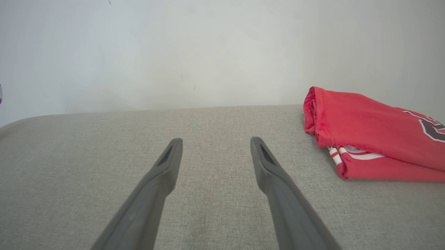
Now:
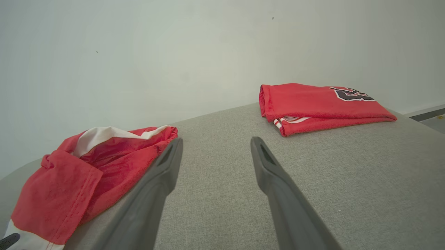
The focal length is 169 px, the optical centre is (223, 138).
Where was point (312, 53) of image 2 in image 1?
[376, 55]
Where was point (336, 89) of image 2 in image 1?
[417, 116]
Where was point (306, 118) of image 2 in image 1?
[378, 156]
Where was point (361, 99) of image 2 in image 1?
out of view
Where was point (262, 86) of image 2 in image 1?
[313, 88]
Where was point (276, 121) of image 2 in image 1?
[334, 151]
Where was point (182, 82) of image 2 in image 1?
[205, 60]
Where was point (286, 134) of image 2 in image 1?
[347, 177]
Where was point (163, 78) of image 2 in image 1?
[183, 50]
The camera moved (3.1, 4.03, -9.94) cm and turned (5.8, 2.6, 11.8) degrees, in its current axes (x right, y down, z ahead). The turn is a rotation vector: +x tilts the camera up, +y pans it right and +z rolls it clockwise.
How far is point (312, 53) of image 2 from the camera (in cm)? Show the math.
In image 1: (376, 55)
Lens distortion: too large to triangulate
Estimated depth ≈ 57.4 cm
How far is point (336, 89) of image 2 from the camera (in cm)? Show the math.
In image 1: (417, 116)
Lens distortion: too large to triangulate
Estimated depth ≈ 35.4 cm
